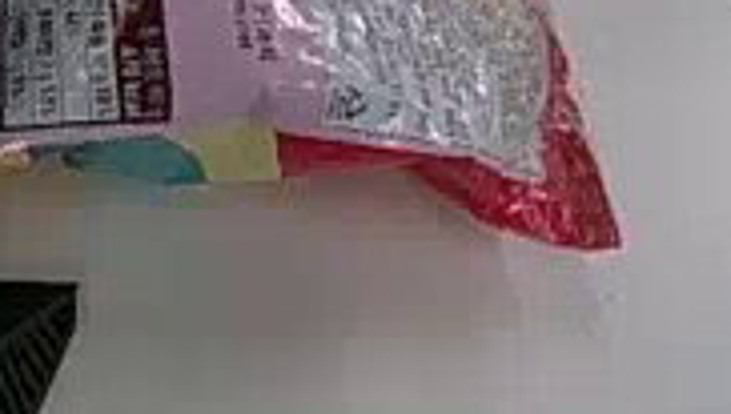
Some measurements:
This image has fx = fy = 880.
Prompt: Please tell me the depth of the surface at (122, 182) as seen from the camera. Report lengths in m. Tell me briefly.
Response: 0.221 meters from the camera.

Prompt: which is deeper the surface at (640, 375) or the surface at (443, 134)
Answer in a sentence.
Response: The surface at (640, 375) is deeper.

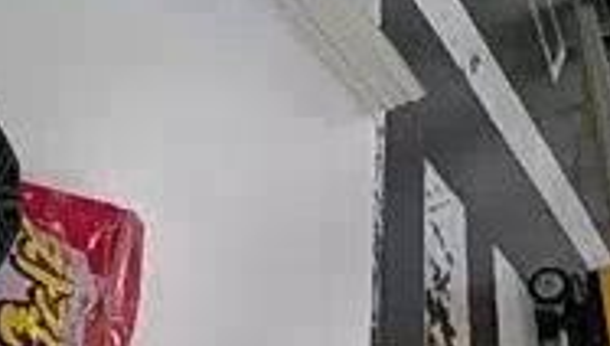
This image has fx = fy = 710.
Prompt: Please tell me the depth of the surface at (252, 109) as seen from the camera. Report lengths in m. Tell me briefly.
Response: 0.427 meters from the camera.

Prompt: which is deeper the surface at (513, 282) or the surface at (200, 223)
Answer in a sentence.
Response: The surface at (513, 282) is deeper.

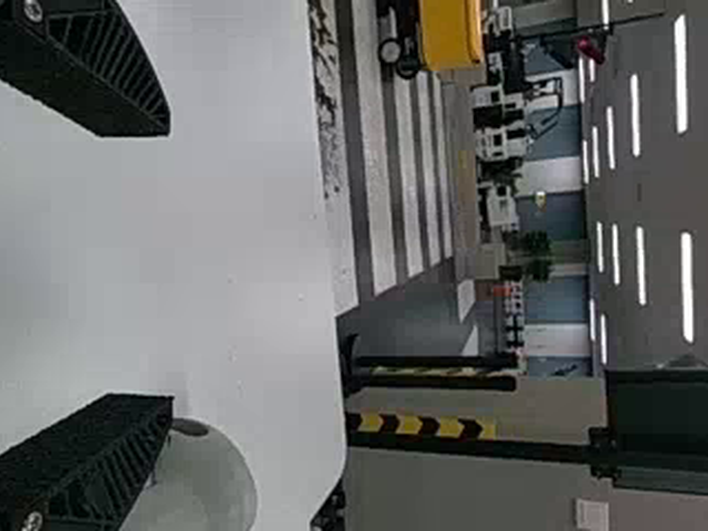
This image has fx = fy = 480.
Prompt: Please tell me the depth of the surface at (560, 228) as seen from the camera. Report lengths in m. Tell me briefly.
Response: 12.813 meters from the camera.

Prompt: which is deeper the surface at (625, 448) or the surface at (660, 116)
Answer in a sentence.
Response: The surface at (660, 116) is deeper.

